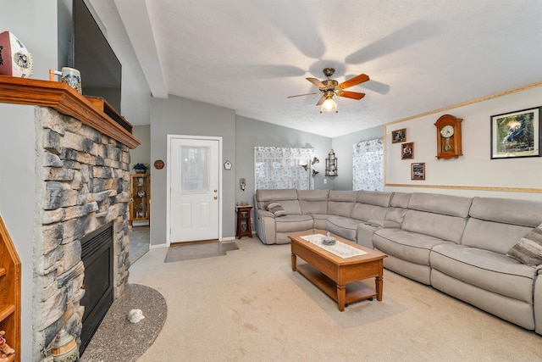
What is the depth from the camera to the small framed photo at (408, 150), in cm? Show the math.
Opposite edges: (407, 142), (407, 159)
Real size parallel to the image plane ≈ 30.1 cm
Size in the image = 159 - 142 = 17 px
Focal length ≈ 220 px
Distance from the camera = focal length · real size / size in the image = 220 · 30.1 / 17 = 389.5 cm
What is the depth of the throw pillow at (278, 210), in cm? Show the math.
Opposite edges: (269, 203), (284, 216)
Real size parallel to the image plane ≈ 38.8 cm
Size in the image = √((284 - 269)² + (216 - 203)²) = 20 px
Distance from the camera = focal length · real size / size in the image = 220 · 38.8 / 20 = 426.8 cm
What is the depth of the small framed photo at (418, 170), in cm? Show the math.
Opposite edges: (418, 162), (418, 180)
Real size parallel to the image plane ≈ 30.3 cm
Size in the image = 180 - 162 = 18 px
Distance from the camera = focal length · real size / size in the image = 220 · 30.3 / 18 = 370.3 cm
